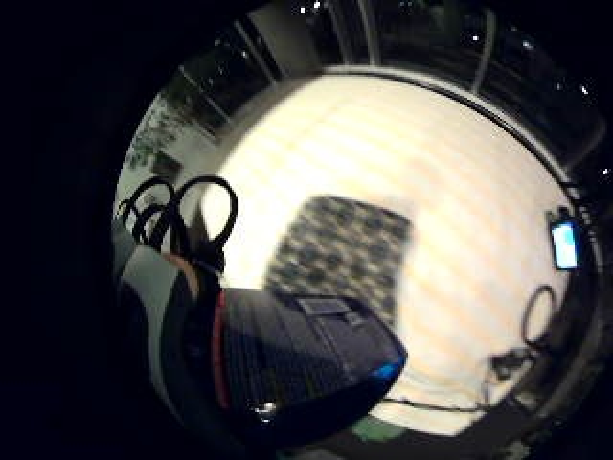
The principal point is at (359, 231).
[request] I'm trying to figure out how much farther back the surface at (410, 148) is than the surface at (441, 273). Any idea?
[A] 0.169 metres [B] 0.080 metres
[reply] [B] 0.080 metres
[request] Distance of the surface at (483, 142) from the lens?
[A] 0.101 metres [B] 0.172 metres [C] 0.295 metres
[reply] [C] 0.295 metres
[request] From the surface at (410, 148), how far is the surface at (487, 248)?
[A] 0.281 metres [B] 0.570 metres
[reply] [A] 0.281 metres
[request] Does the surface at (483, 160) lie farther from the camera than the surface at (487, 248)?
[A] No [B] Yes
[reply] [B] Yes
[request] Length of the straight line joining the surface at (483, 160) and the surface at (441, 273)?
[A] 0.081 metres [B] 0.306 metres [C] 0.157 metres
[reply] [B] 0.306 metres
[request] Give the depth of the surface at (408, 202) relative to the camera.
[A] 0.298 metres [B] 0.149 metres
[reply] [A] 0.298 metres
[request] Depth to the surface at (474, 163), please.
[A] 0.133 metres [B] 0.061 metres [C] 0.289 metres [D] 0.028 metres
[reply] [C] 0.289 metres
